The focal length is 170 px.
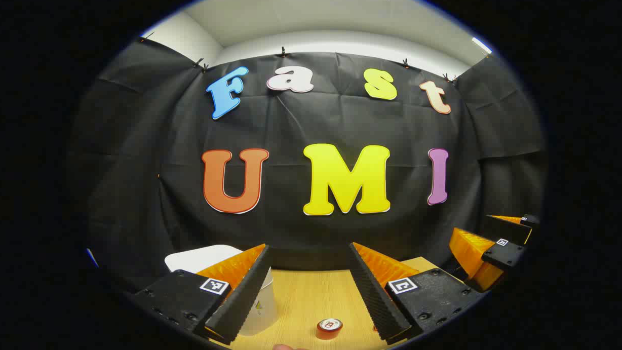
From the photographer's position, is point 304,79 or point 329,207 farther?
point 304,79

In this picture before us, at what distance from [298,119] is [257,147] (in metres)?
0.206

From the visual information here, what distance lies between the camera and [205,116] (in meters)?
0.621

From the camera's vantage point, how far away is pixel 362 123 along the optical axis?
619 millimetres

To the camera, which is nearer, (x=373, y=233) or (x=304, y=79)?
(x=373, y=233)

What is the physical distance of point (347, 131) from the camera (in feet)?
2.006

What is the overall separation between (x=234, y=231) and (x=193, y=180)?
0.314m

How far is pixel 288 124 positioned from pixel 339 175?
0.988ft

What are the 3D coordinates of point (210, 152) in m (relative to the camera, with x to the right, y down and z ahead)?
(-0.431, -0.112, 0.594)

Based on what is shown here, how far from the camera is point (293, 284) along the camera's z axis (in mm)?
513

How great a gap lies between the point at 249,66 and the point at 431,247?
58.08 inches

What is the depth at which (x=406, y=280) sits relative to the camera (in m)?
0.062

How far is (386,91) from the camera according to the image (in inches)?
25.12

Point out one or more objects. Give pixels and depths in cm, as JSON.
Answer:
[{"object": "wooden table", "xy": [308, 297], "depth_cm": 42.8}]

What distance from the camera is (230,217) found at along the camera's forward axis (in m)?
0.569

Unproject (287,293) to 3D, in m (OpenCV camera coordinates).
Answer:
(-0.089, 0.501, 0.447)

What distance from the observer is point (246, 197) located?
0.577 m

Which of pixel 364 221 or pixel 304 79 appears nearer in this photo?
pixel 364 221
